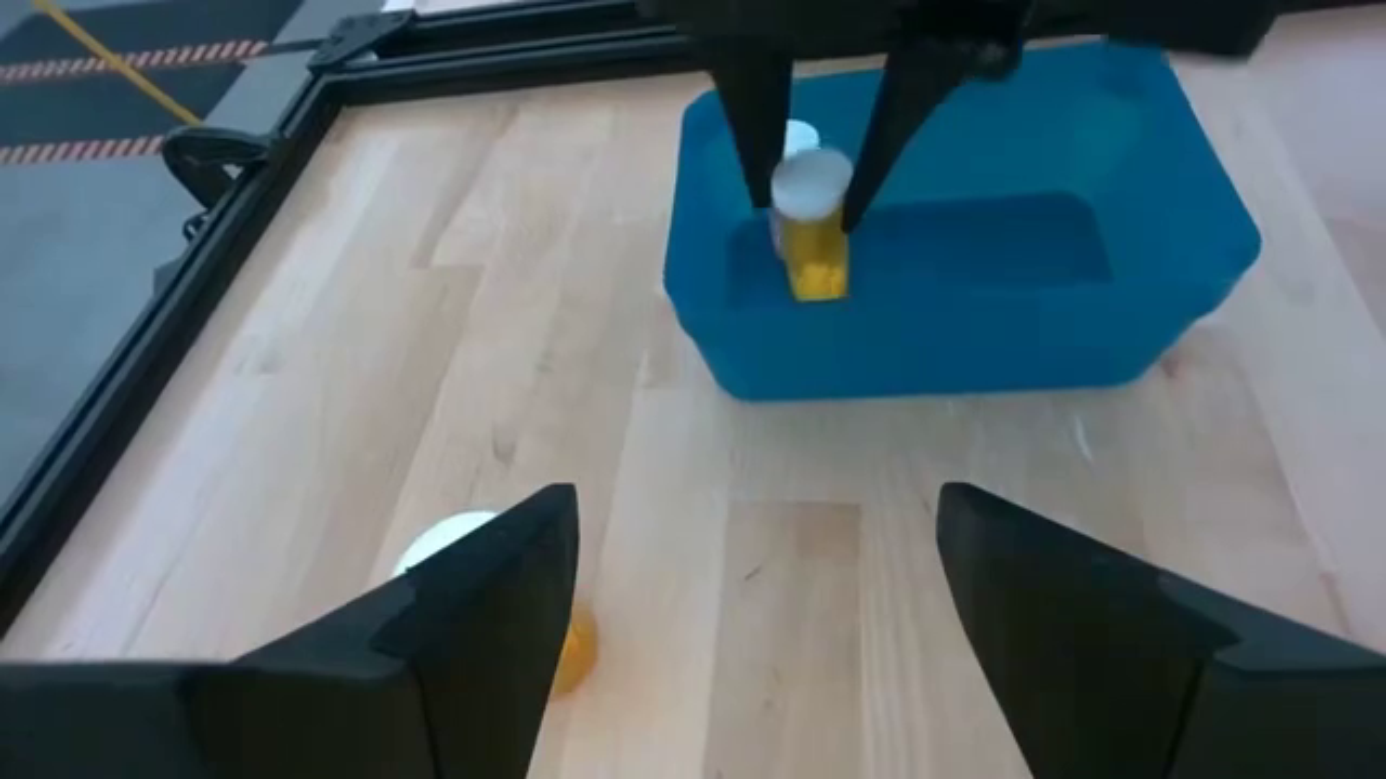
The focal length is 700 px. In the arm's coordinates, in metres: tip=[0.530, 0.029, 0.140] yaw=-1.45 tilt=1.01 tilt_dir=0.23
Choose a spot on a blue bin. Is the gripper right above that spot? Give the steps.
Blue bin: at (1055, 236)
Going straight down, the gripper lands at: (809, 724)
Error right in the picture ≈ 0.126 m
Error up in the picture ≈ 0.189 m
Picture right, in the arm's axes = (cos(yaw), sin(yaw)) = (cos(-1.45), sin(-1.45)) = (0.121, -0.993)
Picture up, in the arm's axes = (-sin(yaw), cos(yaw)) = (0.993, 0.121)
Move = error right × picture right + error up × picture up = 0.126 × (0.121, -0.993) + 0.189 × (0.993, 0.121) = (0.203, -0.102) m
Target = tip + move = (0.530, 0.029) + (0.203, -0.102) = (0.733, -0.073) m
Distance to move = √(0.203² + (-0.102)²) = 0.227 m
Lined up (within 0.02 m)? 0.227 ≥ 0.02, so no
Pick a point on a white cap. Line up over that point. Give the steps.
White cap: at (811, 176)
Going straight down, the gripper lands at: (809, 724)
Error right in the picture ≈ 0.019 m
Error up in the picture ≈ 0.140 m
Picture right, in the arm's axes = (cos(yaw), sin(yaw)) = (cos(-1.45), sin(-1.45)) = (0.121, -0.993)
Picture up, in the arm's axes = (-sin(yaw), cos(yaw)) = (0.993, 0.121)
Move = error right × picture right + error up × picture up = 0.019 × (0.121, -0.993) + 0.140 × (0.993, 0.121) = (0.141, -0.002) m
Target = tip + move = (0.530, 0.029) + (0.141, -0.002) = (0.671, 0.027) m
Distance to move = √(0.141² + (-0.002)²) = 0.141 m
Lined up before moving (within 0.02 m)? 0.141 ≥ 0.02, so no
